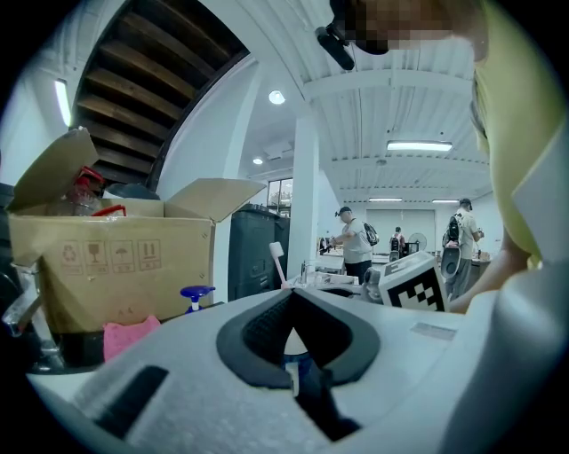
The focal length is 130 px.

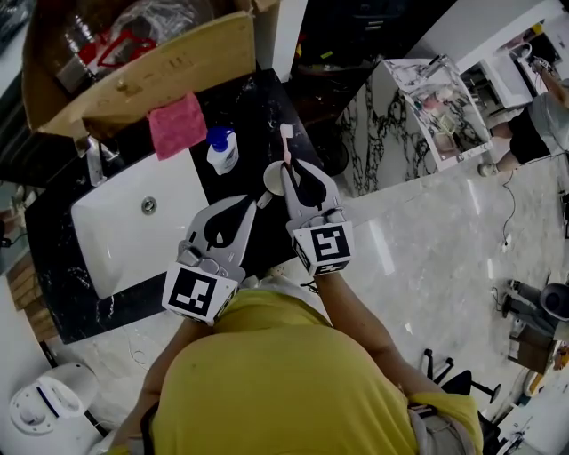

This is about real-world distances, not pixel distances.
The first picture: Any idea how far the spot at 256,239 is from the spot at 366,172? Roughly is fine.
3.3m

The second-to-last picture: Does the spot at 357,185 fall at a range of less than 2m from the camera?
no

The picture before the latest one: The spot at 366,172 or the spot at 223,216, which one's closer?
the spot at 223,216

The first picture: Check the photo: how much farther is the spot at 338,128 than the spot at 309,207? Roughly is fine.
0.5m

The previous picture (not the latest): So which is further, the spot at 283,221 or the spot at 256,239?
the spot at 283,221

